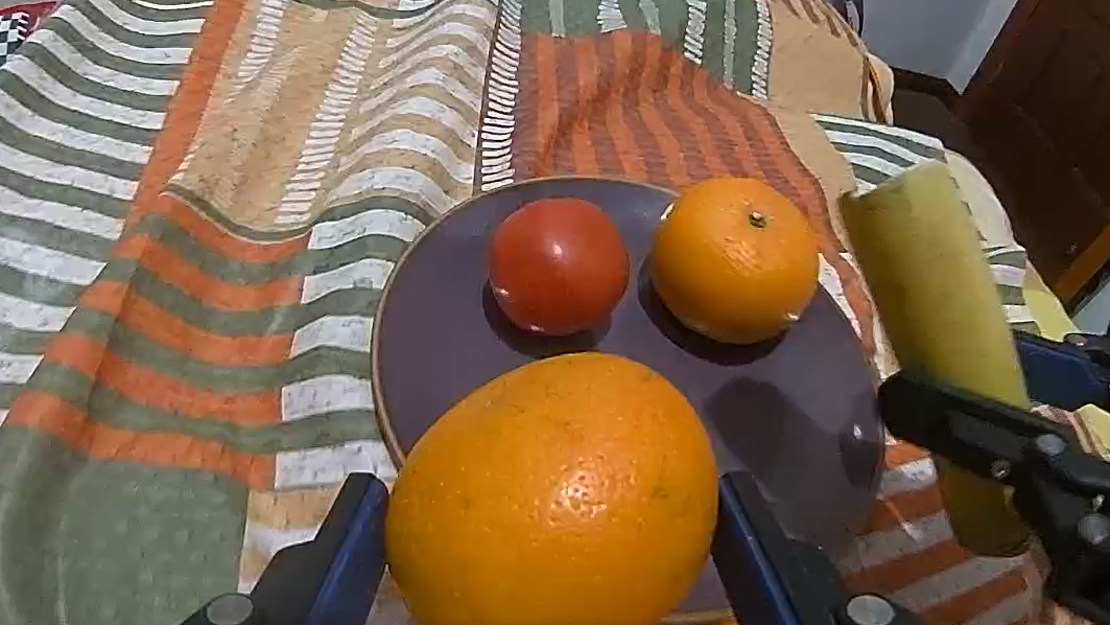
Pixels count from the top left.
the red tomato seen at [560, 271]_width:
2 in
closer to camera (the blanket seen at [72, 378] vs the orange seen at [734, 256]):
the blanket
